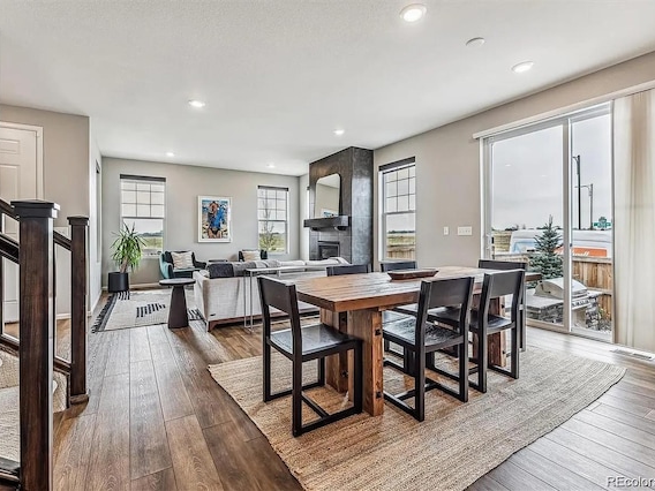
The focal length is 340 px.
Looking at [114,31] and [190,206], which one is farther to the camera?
[190,206]

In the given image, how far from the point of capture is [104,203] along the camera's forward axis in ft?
21.6

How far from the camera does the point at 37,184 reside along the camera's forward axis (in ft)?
13.1

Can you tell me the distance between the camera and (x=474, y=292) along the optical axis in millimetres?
2476

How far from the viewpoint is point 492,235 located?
448 cm

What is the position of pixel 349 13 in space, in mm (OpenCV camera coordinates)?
(156, -1667, 2415)

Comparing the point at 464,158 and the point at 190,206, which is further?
the point at 190,206

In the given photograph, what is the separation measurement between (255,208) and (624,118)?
269 inches

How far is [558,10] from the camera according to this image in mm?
2478

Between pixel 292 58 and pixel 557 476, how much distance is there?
3342mm

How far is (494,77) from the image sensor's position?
3.48 metres

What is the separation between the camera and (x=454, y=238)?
15.9 ft

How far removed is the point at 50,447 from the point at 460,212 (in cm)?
474

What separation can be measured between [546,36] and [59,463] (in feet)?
13.8

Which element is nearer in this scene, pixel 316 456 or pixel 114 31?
pixel 316 456

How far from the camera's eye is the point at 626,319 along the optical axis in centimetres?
324

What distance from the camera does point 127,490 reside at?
1.35m

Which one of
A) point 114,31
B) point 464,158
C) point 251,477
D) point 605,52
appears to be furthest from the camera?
point 464,158

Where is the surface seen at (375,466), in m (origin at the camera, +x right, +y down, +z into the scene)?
(0.21, 1.00, 1.54)

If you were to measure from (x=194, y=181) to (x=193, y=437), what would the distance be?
670 cm

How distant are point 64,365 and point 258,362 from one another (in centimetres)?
133

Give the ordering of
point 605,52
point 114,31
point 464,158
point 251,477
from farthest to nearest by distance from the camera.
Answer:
point 464,158 → point 605,52 → point 114,31 → point 251,477

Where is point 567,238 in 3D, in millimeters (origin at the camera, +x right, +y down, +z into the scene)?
(2571, -81, 3734)
